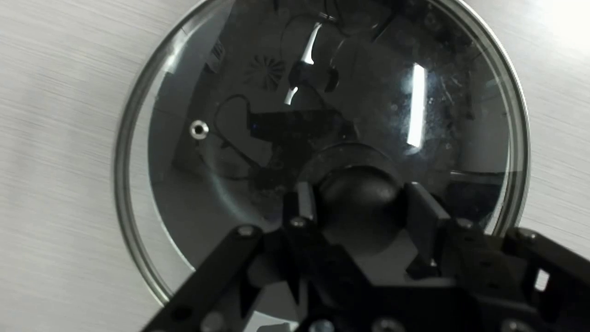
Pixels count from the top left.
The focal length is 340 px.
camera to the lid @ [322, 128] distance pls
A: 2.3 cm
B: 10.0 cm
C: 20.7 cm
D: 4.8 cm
C: 20.7 cm
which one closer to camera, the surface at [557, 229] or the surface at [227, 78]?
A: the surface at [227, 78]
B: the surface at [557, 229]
A: the surface at [227, 78]
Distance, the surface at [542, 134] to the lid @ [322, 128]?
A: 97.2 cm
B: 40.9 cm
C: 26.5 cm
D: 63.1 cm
C: 26.5 cm
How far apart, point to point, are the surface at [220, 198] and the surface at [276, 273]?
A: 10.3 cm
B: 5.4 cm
A: 10.3 cm
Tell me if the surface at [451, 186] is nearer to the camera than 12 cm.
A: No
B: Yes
A: No
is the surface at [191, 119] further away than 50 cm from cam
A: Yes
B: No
B: No
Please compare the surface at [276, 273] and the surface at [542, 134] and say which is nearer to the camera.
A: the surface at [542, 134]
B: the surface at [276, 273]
B: the surface at [276, 273]
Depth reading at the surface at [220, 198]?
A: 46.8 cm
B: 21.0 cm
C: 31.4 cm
B: 21.0 cm
